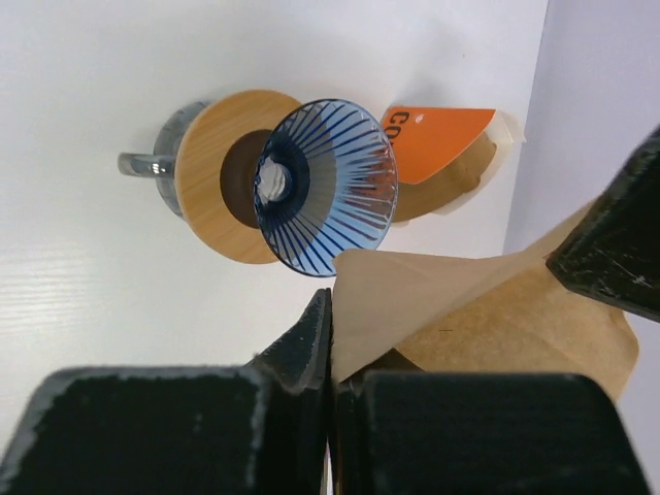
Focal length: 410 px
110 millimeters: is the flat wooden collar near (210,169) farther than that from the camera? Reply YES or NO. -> YES
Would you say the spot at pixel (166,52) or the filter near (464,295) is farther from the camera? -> the spot at pixel (166,52)
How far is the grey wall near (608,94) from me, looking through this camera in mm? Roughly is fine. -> 575 millimeters
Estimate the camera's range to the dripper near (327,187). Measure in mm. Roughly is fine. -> 259 millimeters
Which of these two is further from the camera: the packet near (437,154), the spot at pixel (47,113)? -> the packet near (437,154)
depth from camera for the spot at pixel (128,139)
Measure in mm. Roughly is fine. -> 319 millimeters
